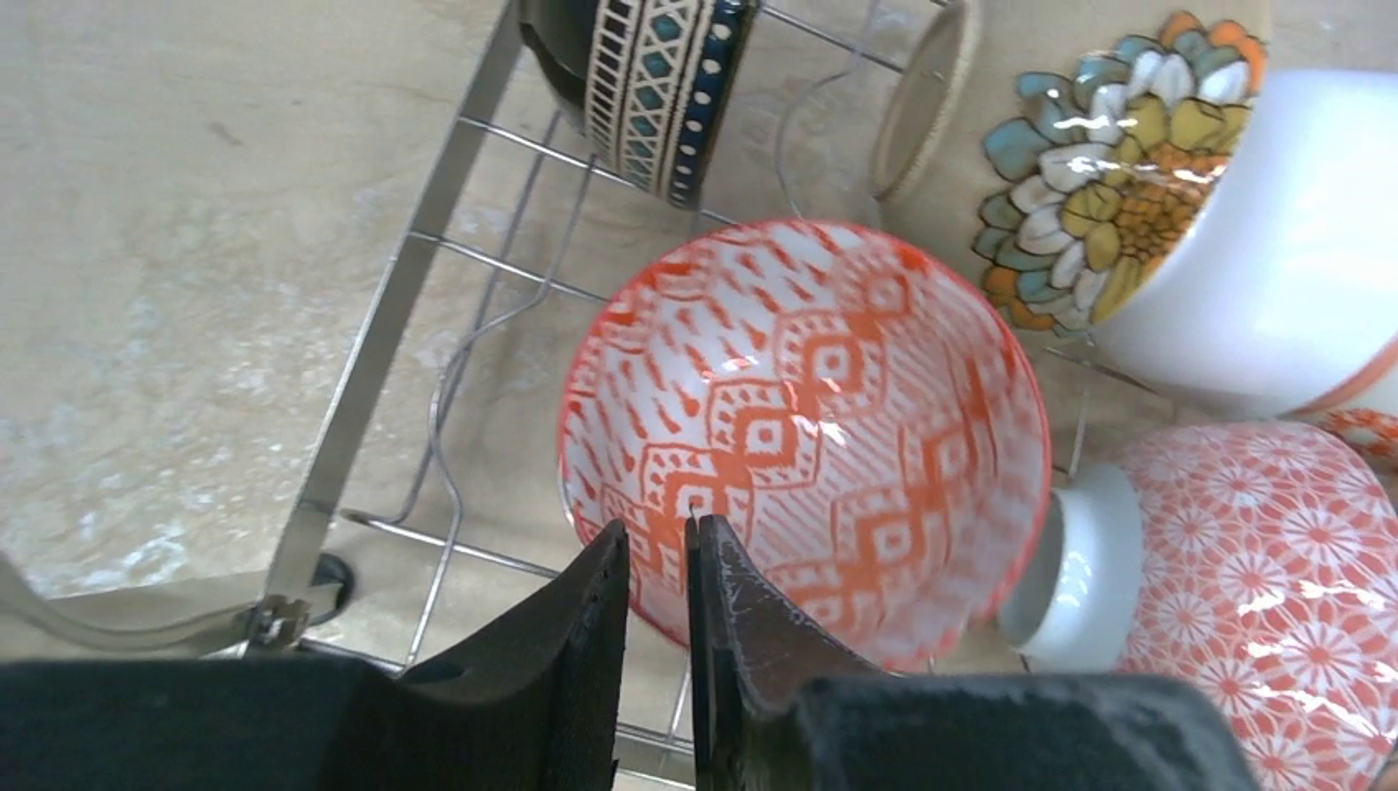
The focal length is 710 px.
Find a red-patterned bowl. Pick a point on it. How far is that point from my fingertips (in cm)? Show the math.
Where the fingertips would meet: pixel (672, 522), depth ≈ 14.8 cm
Red-patterned bowl: pixel (803, 399), depth ≈ 18.2 cm
Forward = object depth - fingertip depth = 18.2 - 14.8 = 3.4 cm
Right of the fingertips ≈ 3.2 cm
Down from the fingertips ≈ -2.6 cm
Distance = √(forward² + right² + down²) = √(3.4² + 3.2² + (-2.6)²) = 5.3 cm
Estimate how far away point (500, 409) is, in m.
0.25
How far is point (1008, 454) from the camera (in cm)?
16.5
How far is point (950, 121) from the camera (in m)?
0.18
